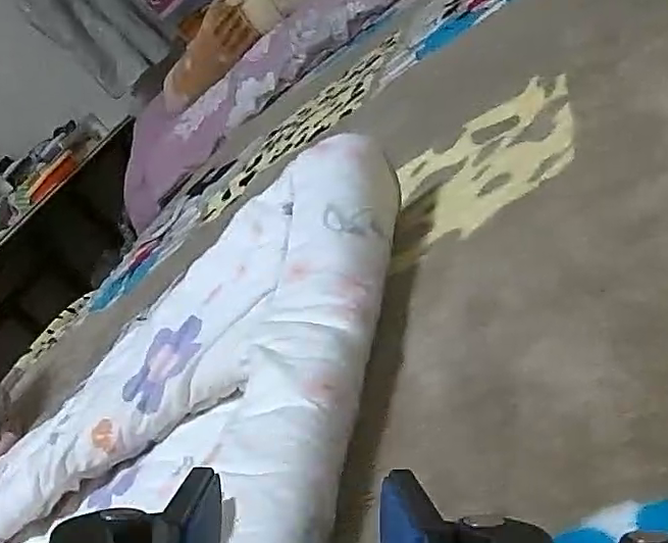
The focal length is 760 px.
### How far away does the point at (290, 250) sit from the point where this was shot? In cm, please. A rough figure will do.
Looks like 32 centimetres.

### How far away does the point at (76, 128) sit from the point where this was shot? In cm, please. A rough figure will do.
Looks like 208 centimetres.

### How far away does the point at (52, 332) sit from the point where this was shot? In cm, please. A rough figure will do.
Looks like 120 centimetres.

### How far away does the point at (47, 213) sit from the point where this was shot? In cm, please. A rough figure will do.
Looks like 223 centimetres.

### How far away does the point at (235, 141) sit from the point where this was shot? In cm, please. A rough figure will do.
Looks like 132 centimetres.

